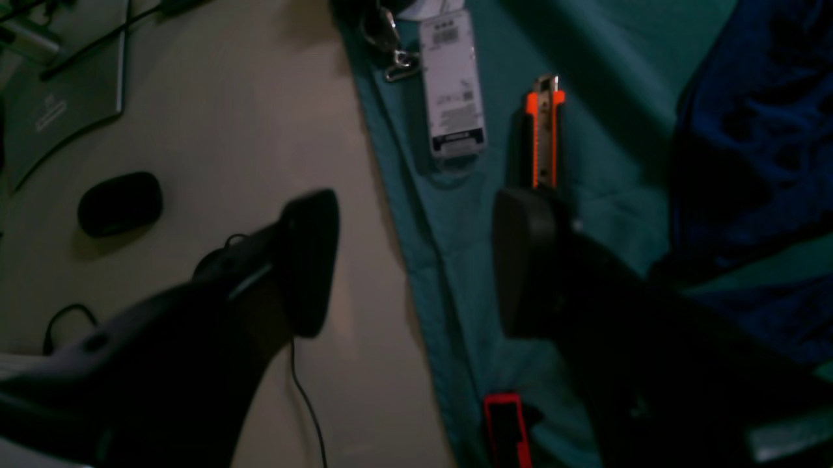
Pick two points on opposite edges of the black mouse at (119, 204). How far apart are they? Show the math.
Real size ≈ 6.7 cm
Opposite edges: (111, 179), (128, 230)
Size in pixels = √((128 - 111)² + (230 - 179)²) = 54 px
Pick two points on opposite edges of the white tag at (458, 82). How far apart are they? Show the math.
Real size ≈ 4.8 cm
Opposite edges: (424, 87), (478, 80)
Size in pixels = √((478 - 424)² + (87 - 80)²) = 54 px
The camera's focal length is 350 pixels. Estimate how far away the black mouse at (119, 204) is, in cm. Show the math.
Depth = focal length · real size / size in pixels = 350 · 6.7 / 54 = 43.4 cm
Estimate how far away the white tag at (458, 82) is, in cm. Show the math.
Depth = focal length · real size / size in pixels = 350 · 4.8 / 54 = 31.1 cm
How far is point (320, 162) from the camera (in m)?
0.36
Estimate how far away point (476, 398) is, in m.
0.29
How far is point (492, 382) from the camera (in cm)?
29.1
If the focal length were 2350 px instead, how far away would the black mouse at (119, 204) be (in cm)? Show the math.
Depth = focal length · real size / size in pixels = 2350 · 6.7 / 54 = 291.6 cm
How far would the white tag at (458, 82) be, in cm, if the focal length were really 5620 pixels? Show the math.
Depth = focal length · real size / size in pixels = 5620 · 4.8 / 54 = 499.6 cm
